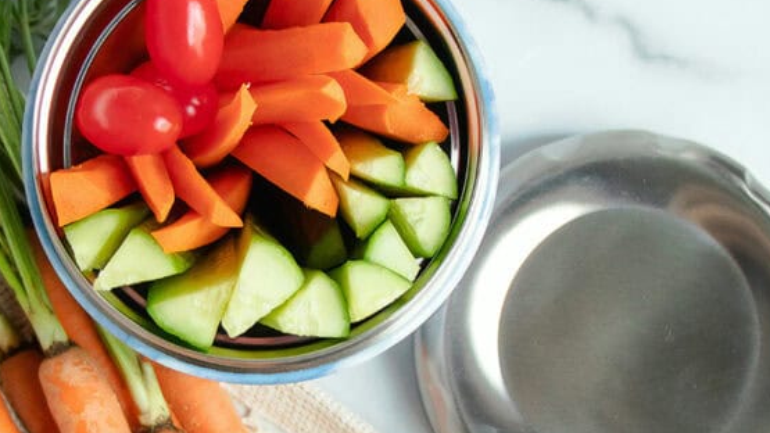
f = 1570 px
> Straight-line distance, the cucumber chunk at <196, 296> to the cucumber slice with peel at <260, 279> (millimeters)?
15 millimetres
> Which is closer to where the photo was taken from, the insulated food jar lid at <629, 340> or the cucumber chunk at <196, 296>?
the cucumber chunk
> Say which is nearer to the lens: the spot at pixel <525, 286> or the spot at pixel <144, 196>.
the spot at pixel <144, 196>
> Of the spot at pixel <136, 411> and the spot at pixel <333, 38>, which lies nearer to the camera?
the spot at pixel <333, 38>
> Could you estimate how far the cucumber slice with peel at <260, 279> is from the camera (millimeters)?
294 millimetres
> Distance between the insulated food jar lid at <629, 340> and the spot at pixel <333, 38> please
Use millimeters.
111 millimetres
